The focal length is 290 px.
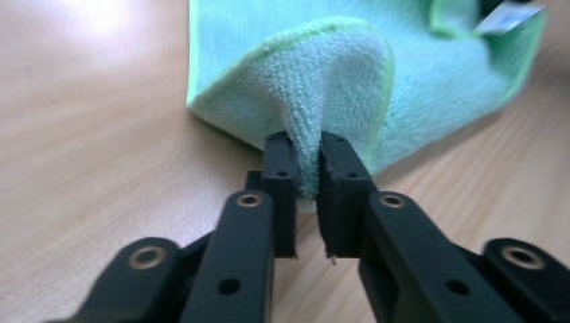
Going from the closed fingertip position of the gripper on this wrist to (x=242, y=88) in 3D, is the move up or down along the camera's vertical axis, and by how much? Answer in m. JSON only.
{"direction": "up", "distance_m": 0.021}

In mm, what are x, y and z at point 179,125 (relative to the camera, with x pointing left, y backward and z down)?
(49, -136, -17)

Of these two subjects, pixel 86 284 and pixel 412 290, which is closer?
pixel 412 290

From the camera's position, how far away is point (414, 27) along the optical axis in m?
0.212

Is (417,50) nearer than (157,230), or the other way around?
(157,230)

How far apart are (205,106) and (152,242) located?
0.234 ft

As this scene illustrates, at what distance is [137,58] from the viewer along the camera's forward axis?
0.489 ft

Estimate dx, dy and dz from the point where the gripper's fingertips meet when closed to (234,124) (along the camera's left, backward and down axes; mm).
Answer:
(25, -10, -10)

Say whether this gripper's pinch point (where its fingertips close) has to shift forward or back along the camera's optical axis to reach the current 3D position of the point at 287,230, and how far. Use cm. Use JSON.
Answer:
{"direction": "back", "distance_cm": 2.6}

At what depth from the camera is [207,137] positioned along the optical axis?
0.135 metres

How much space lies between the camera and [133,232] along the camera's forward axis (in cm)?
11.0

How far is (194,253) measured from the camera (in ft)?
0.222

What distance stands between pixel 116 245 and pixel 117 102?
0.066m

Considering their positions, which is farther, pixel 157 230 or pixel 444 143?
pixel 444 143

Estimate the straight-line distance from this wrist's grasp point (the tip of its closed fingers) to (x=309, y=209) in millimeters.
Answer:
22

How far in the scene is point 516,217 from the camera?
149 mm

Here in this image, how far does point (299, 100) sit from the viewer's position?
3.78 inches

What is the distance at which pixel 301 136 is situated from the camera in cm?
9.9

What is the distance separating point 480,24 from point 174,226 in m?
0.242

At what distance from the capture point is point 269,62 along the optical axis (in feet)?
0.309

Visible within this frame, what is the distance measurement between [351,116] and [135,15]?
0.138 meters

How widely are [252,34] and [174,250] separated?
154mm

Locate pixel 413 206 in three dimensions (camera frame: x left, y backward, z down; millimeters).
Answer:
(-32, -72, 11)

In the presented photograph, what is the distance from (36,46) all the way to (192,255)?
14.6 cm

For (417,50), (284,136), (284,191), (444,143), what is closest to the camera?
(284,191)

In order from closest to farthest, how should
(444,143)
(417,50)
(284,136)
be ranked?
1. (284,136)
2. (444,143)
3. (417,50)

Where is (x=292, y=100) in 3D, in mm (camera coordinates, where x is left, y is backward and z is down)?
(-2, -96, -20)
